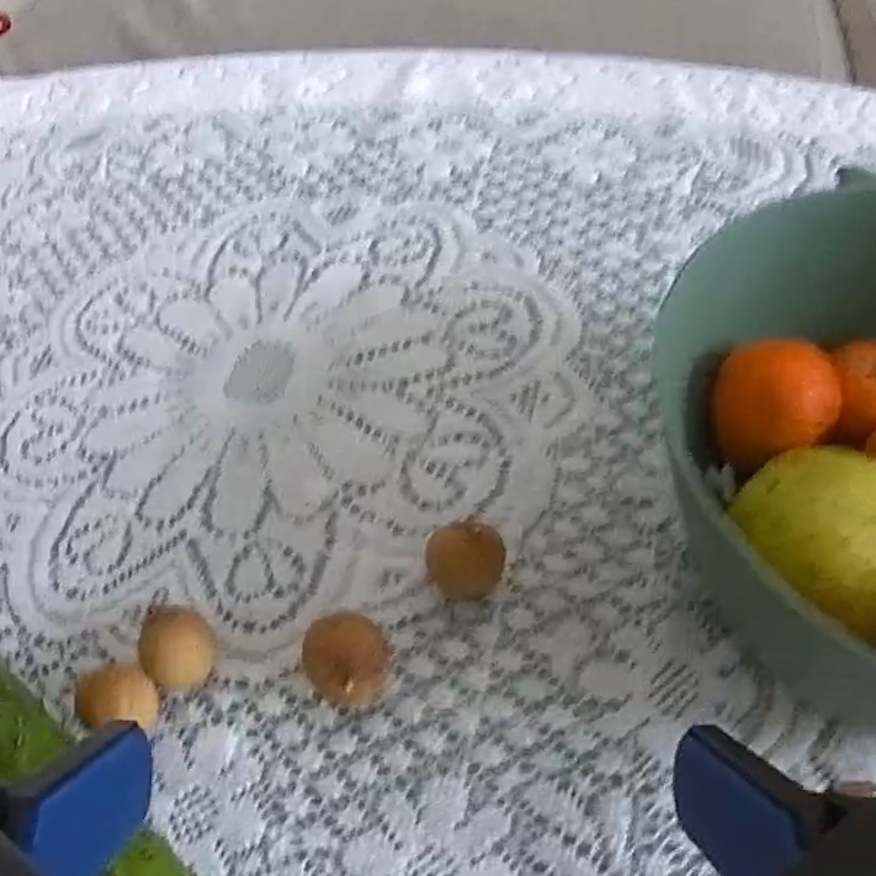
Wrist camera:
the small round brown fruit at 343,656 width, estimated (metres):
0.027
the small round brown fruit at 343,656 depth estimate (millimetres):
277
